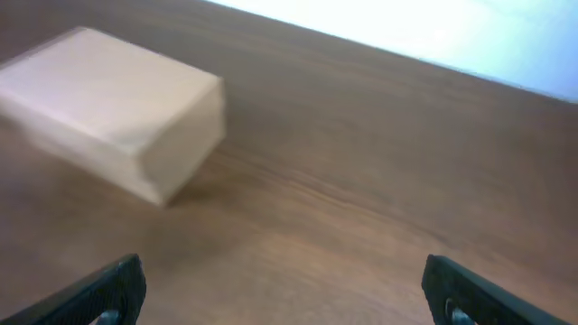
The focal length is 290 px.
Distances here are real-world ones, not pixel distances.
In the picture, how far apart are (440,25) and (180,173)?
54.9 cm

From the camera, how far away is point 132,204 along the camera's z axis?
33.5 cm

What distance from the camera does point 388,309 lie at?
0.295m

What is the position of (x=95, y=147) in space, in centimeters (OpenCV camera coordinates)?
(-18.5, -1.3, 28.2)

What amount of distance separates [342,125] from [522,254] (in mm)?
281

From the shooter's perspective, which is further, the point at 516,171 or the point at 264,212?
the point at 516,171

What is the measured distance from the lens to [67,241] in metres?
0.301

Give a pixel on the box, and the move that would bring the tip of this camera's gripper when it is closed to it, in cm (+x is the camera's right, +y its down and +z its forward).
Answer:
(117, 104), offset (-16.7, -9.2, 19.5)

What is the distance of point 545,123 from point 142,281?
2.213 feet

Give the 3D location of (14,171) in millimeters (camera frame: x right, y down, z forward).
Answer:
(-322, 13, 344)

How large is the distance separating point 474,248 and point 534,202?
0.458 ft

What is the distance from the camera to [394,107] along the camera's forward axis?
1.642 ft

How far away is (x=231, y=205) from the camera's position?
0.350 metres

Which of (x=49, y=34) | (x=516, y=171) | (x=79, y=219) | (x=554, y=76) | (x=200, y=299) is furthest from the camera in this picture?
(x=554, y=76)

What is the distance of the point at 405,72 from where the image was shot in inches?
22.60

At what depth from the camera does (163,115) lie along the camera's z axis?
287 millimetres

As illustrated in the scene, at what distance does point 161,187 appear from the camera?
0.322 meters

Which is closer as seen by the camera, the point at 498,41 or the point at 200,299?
the point at 200,299
